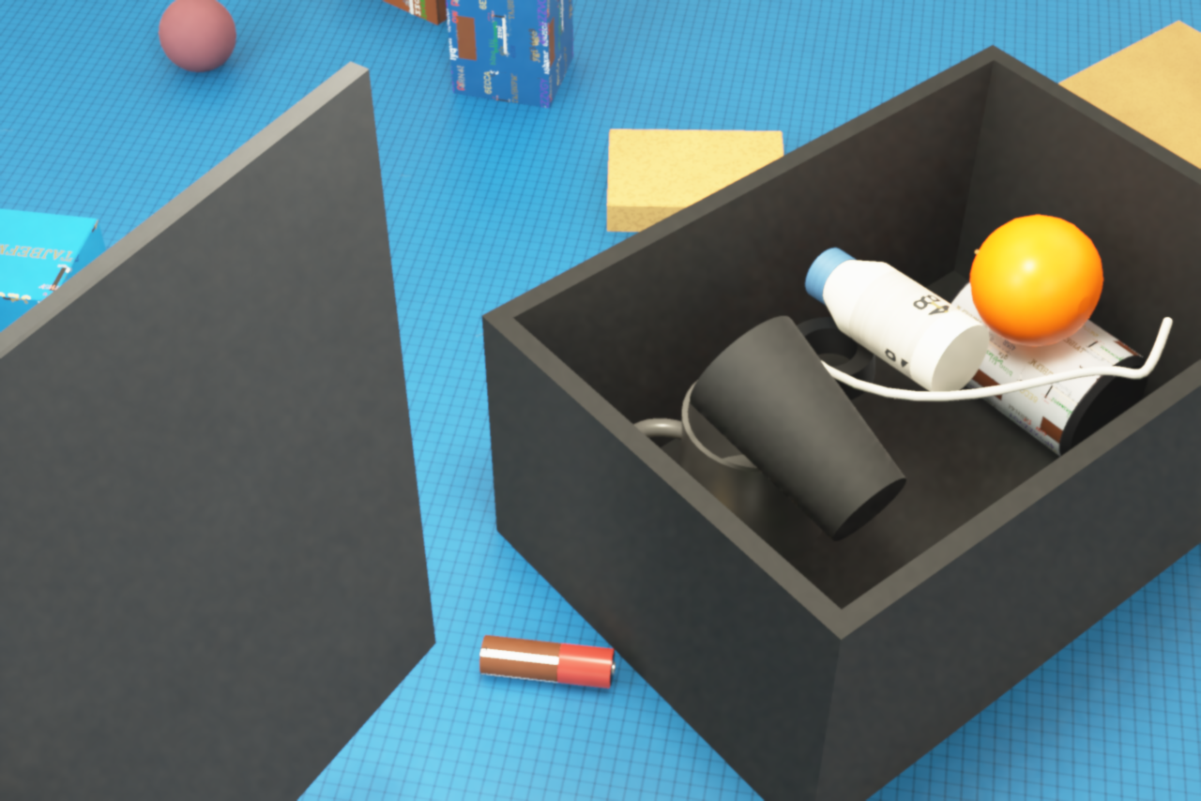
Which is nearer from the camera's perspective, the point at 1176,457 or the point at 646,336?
the point at 1176,457

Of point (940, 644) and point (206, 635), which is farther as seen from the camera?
point (940, 644)

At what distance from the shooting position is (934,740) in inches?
35.37

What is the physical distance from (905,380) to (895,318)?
6.96 inches

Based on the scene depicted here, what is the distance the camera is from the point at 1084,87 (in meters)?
1.261

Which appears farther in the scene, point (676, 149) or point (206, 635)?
point (676, 149)

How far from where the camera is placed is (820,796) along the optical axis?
0.838 meters

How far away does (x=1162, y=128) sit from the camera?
1.227m

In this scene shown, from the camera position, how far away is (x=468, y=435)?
106.0 centimetres

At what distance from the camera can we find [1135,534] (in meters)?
0.917

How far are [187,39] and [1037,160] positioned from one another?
0.624 meters

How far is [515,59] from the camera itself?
4.155ft

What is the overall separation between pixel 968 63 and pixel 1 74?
0.731 m

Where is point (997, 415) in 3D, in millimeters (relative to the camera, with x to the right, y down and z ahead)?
(243, 9, 1067)

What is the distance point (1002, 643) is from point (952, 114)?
337 millimetres

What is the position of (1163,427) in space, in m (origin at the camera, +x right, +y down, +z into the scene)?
(0.274, 0.013, 0.851)

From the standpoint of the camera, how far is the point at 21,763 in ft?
1.887
